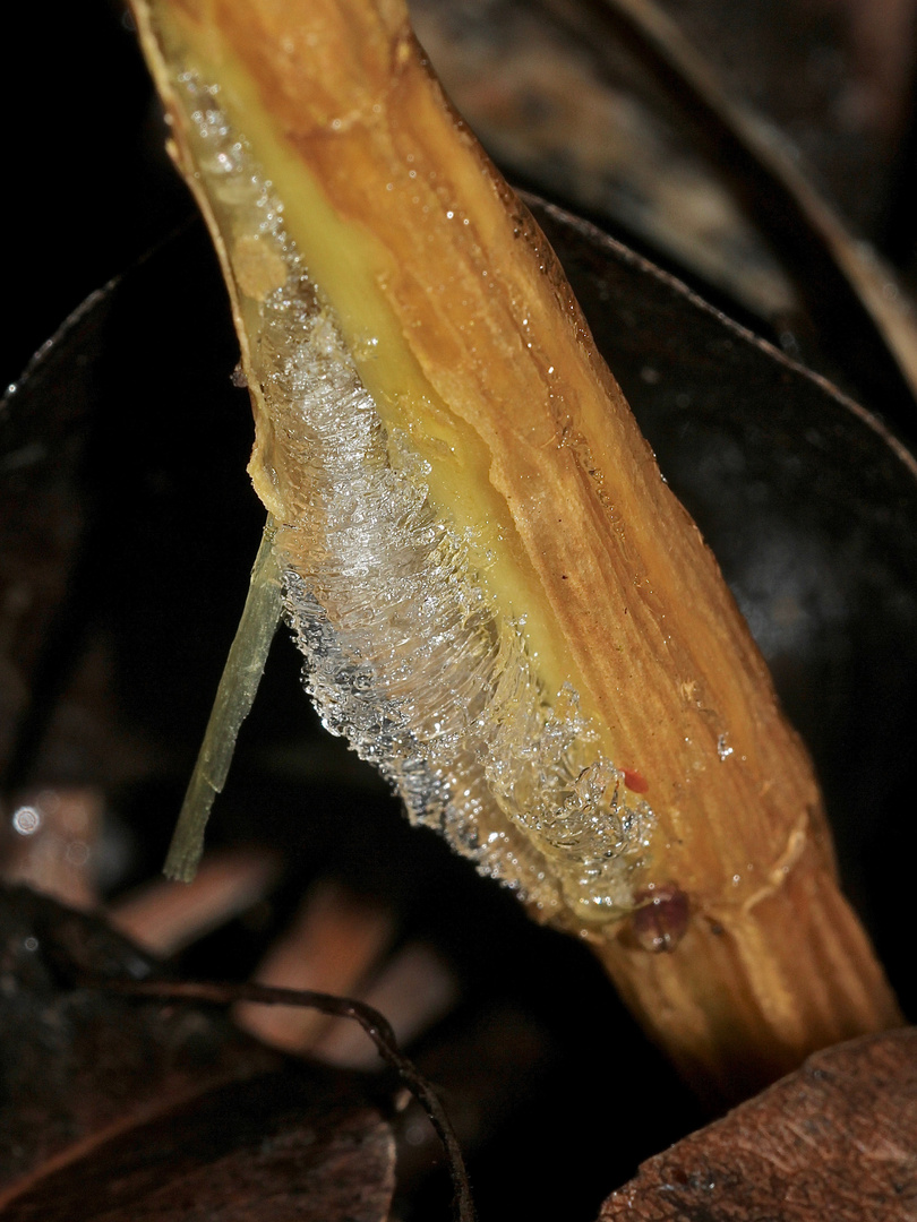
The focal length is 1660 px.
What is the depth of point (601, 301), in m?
0.066
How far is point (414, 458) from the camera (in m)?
0.051
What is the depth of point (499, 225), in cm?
4.9
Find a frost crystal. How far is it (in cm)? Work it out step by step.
Pixel: (409, 597)
Endpoints: (177, 85), (580, 915)
Span in pixels = sqrt((580 - 177)^2 + (915 - 85)^2) = 923 px
Real span: about 3.0 cm
Distance from the camera = focal length * real span / span in pixels = 1660 * 3.0 / 923 = 5.4 cm
